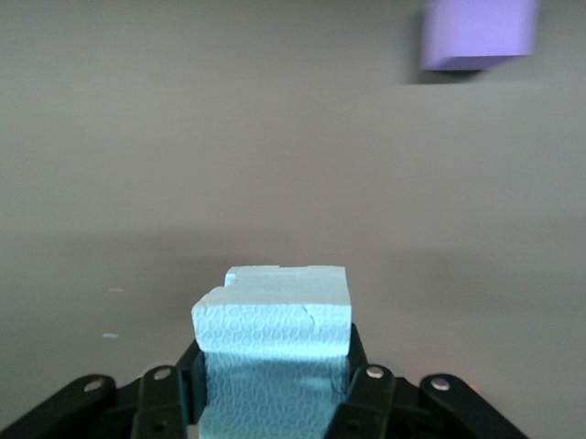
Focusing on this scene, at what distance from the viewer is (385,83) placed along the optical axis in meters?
0.35

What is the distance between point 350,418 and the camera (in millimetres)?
87

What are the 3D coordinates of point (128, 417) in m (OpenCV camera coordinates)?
(-0.049, 0.058, 0.103)

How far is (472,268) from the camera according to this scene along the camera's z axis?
0.39 metres

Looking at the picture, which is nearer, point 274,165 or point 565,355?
point 274,165

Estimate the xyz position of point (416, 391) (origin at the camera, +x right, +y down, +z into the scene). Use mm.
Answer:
(38, 54, 111)

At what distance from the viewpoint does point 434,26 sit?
32.4 centimetres

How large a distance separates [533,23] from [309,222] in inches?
11.50

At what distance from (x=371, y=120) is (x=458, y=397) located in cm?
30.5

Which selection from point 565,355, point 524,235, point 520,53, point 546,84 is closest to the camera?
point 520,53

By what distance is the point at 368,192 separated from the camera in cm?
37.6

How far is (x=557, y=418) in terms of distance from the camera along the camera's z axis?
0.42m

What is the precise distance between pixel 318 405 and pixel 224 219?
278 millimetres

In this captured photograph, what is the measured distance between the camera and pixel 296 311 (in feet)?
0.43

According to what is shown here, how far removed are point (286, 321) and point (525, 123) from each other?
35.6 cm

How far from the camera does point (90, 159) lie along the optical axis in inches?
14.89

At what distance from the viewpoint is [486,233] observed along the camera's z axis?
1.252ft

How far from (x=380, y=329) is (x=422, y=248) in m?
0.11

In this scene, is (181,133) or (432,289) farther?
(432,289)

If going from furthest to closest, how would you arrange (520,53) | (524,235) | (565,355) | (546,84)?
(565,355)
(524,235)
(546,84)
(520,53)

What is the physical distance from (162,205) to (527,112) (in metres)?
0.39

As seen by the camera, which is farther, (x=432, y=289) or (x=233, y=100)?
(x=432, y=289)

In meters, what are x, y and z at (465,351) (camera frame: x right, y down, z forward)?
(0.199, 0.153, 0.410)
